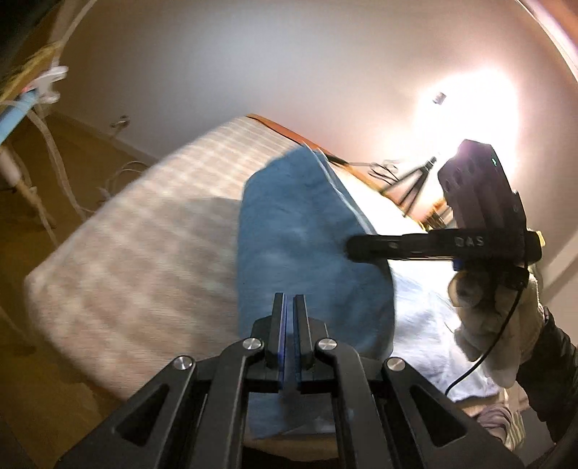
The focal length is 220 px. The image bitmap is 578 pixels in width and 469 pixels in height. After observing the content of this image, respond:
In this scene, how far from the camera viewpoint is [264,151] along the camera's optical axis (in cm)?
39.3

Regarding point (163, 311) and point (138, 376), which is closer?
point (138, 376)

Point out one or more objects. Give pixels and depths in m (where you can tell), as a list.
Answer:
- bright lamp (469, 101)
- plaid blanket (144, 235): 0.177 m

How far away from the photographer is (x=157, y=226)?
189mm

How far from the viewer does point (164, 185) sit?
0.734 ft

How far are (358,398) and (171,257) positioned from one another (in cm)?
17.9

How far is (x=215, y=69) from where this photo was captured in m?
0.479

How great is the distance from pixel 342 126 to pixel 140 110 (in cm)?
70.8

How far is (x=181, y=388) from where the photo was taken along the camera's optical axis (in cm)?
5.3

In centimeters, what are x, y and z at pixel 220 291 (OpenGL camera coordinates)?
(-5.9, -4.2, -18.6)

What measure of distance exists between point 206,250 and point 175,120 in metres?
0.652

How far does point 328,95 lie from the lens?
0.505 metres

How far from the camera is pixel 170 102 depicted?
55.4 cm

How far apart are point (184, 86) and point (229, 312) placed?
70.5cm

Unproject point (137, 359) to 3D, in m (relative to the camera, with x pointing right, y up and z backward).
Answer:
(-0.107, -0.083, -0.115)

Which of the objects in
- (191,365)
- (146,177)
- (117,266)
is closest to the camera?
(191,365)

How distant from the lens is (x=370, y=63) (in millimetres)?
417

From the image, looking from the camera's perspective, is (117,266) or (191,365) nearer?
(191,365)
